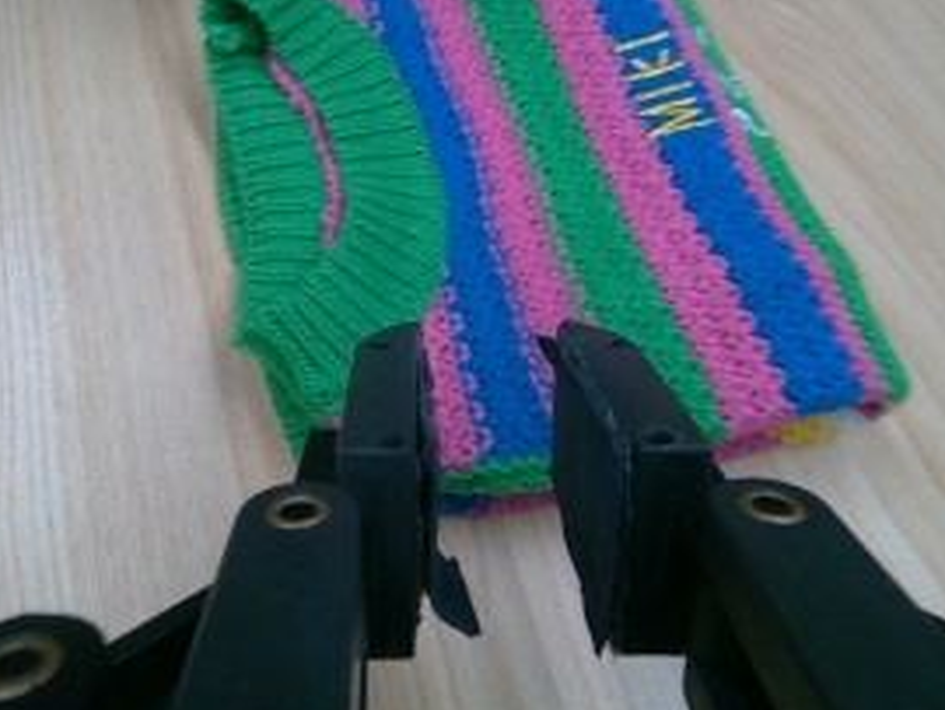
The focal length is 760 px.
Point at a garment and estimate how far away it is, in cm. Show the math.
Position in the image: (505, 169)
Edge pixels: (231, 246), (770, 138)
Span in the image = √((770 − 231)² + (246 − 138)²) = 550 px
True span ≈ 12.6 cm
Depth = focal length × true span / span in the image = 760 × 12.6 / 550 = 17.4 cm
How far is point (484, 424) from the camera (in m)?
0.143
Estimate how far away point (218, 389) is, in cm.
15.8
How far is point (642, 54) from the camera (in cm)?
18.3
